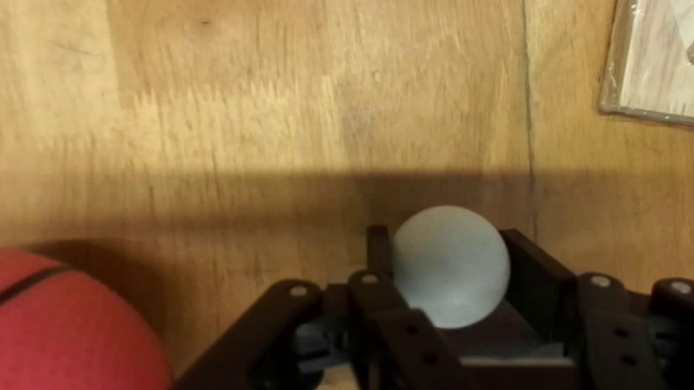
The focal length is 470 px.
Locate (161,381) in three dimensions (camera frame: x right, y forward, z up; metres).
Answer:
(-0.050, 0.128, -0.050)

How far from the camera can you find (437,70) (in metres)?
0.178

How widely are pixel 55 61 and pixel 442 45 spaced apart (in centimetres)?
13.8

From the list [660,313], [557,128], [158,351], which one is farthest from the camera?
[557,128]

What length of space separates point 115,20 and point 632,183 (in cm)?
20.6

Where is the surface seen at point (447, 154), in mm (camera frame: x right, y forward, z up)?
(39, 181, 16)

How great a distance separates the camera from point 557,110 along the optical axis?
0.183 metres

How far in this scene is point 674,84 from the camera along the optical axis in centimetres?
17.3

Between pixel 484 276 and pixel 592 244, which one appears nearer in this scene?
pixel 484 276

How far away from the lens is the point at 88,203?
0.171 m

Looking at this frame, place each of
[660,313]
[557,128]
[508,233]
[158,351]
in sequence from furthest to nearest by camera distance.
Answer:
[557,128] > [508,233] > [158,351] > [660,313]

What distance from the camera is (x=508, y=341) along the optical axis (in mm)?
166

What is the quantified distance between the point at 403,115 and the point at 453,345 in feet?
0.289

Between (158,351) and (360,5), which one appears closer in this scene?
(158,351)

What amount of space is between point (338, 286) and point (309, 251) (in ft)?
0.160

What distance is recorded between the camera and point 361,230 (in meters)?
0.181

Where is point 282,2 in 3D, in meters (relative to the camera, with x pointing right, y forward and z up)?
(-0.023, 0.170, 0.069)

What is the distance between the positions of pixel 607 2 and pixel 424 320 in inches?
6.12

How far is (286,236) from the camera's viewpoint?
0.178 metres

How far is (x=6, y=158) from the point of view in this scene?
16.7cm

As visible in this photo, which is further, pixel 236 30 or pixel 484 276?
pixel 236 30

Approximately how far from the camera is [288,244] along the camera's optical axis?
0.179 meters

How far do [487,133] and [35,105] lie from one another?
163mm
